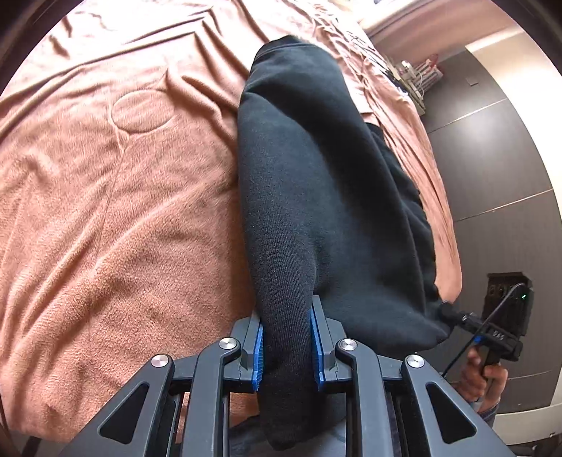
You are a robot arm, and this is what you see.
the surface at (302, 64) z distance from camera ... 17.2 centimetres
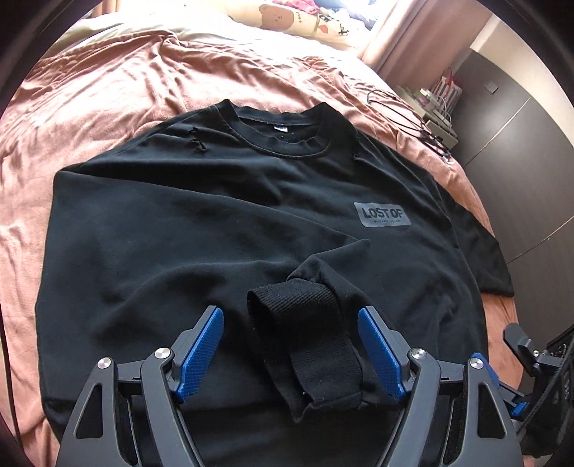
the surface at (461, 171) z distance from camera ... 43.9 centimetres
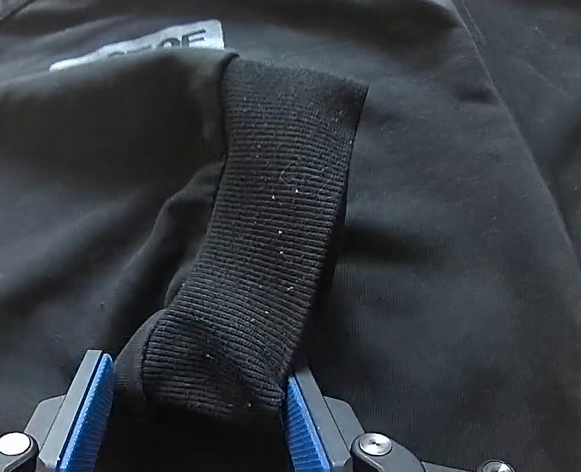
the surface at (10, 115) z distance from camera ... 18.1 centimetres
